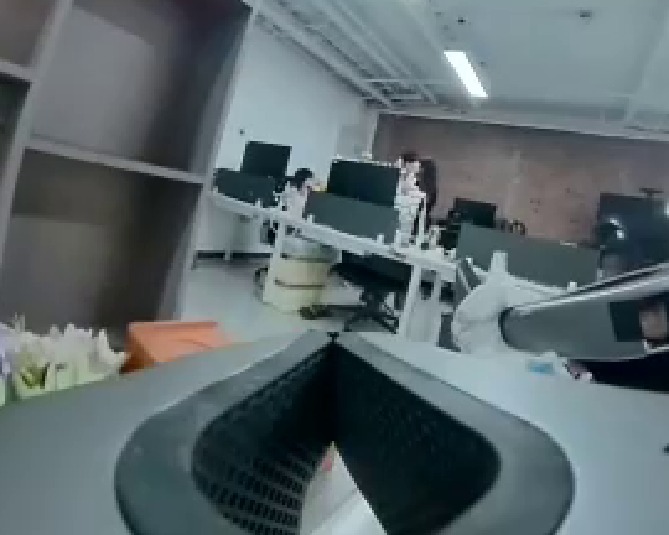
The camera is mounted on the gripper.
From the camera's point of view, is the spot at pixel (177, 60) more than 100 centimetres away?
Nope
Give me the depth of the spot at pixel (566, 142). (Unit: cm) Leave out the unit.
413.2
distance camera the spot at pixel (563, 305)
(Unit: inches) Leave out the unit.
6.8
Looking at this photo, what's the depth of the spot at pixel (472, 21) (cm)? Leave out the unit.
282.0
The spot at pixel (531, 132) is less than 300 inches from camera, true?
Yep
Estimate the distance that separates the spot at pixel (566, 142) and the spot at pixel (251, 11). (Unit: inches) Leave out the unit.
194.3
